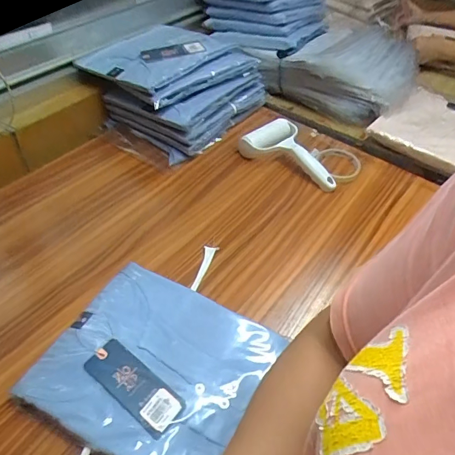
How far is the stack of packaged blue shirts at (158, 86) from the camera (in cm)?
80.4
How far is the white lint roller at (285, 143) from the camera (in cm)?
77.1
